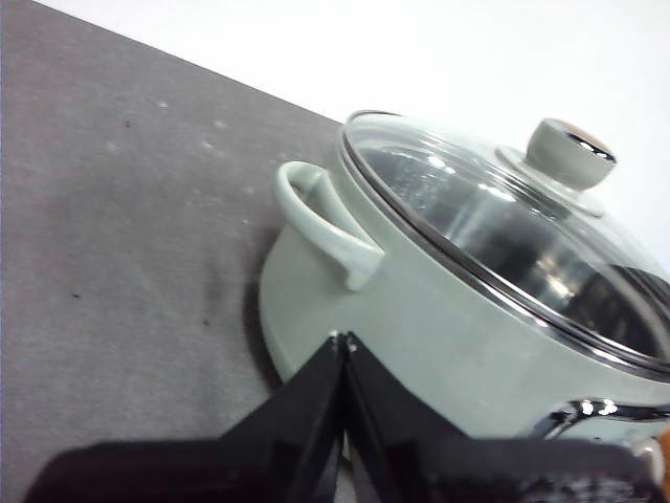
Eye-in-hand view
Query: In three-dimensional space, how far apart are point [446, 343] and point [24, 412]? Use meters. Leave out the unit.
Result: 0.180
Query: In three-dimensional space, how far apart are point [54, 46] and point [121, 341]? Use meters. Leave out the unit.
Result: 0.417
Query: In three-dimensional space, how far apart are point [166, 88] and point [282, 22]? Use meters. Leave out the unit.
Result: 0.223
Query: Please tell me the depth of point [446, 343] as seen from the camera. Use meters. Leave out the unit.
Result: 0.195
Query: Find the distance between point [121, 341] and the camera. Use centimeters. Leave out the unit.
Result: 25.3
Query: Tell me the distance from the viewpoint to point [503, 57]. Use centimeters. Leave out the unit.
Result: 80.8
